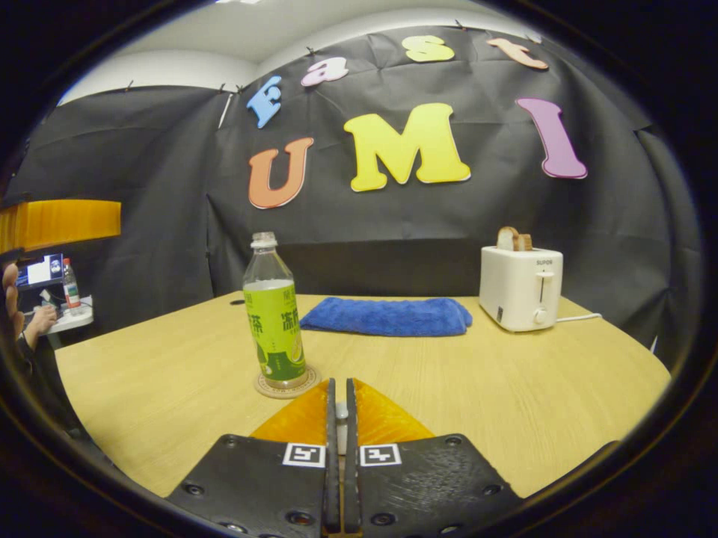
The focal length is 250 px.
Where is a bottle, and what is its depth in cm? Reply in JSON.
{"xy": [269, 281], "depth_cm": 26.9}
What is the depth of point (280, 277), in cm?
27.6
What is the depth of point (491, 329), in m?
0.409
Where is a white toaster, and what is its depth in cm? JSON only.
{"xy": [522, 275], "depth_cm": 33.4}
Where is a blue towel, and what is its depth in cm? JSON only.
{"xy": [435, 316], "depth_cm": 48.9}
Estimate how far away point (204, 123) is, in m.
0.789
